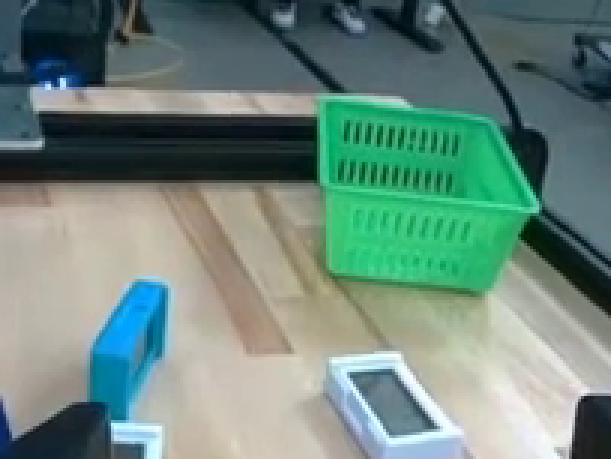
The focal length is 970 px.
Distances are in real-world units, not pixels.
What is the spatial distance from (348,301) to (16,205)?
0.670 feet

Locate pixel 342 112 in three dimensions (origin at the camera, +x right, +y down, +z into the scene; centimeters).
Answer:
(2.3, -7.2, 61.9)

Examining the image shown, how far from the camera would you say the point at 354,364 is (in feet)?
1.379

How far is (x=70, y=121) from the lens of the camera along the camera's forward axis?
640 millimetres

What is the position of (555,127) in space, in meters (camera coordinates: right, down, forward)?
(0.950, -0.383, 3.777)

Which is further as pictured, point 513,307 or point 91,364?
point 513,307

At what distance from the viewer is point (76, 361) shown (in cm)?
42.2

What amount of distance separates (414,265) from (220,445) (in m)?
0.179

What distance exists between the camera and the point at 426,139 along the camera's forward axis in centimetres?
62.7

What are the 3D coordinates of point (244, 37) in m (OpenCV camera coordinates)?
(-0.263, -0.798, 4.132)

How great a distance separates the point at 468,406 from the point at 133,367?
5.91 inches

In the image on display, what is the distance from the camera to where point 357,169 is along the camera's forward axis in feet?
2.060

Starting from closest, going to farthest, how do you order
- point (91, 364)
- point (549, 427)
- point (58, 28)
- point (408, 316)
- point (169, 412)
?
1. point (91, 364)
2. point (169, 412)
3. point (549, 427)
4. point (408, 316)
5. point (58, 28)

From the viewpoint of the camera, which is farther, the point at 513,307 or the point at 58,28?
the point at 58,28

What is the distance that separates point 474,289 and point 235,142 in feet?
0.688

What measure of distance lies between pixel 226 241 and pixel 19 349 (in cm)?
15.7

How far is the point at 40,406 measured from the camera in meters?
0.389

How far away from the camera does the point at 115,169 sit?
0.603 metres

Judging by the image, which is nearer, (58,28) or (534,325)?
(534,325)

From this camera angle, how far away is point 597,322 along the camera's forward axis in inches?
20.50

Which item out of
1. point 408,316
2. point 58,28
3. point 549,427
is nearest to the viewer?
point 549,427

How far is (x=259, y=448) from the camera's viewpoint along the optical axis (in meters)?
0.383

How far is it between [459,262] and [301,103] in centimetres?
28.2
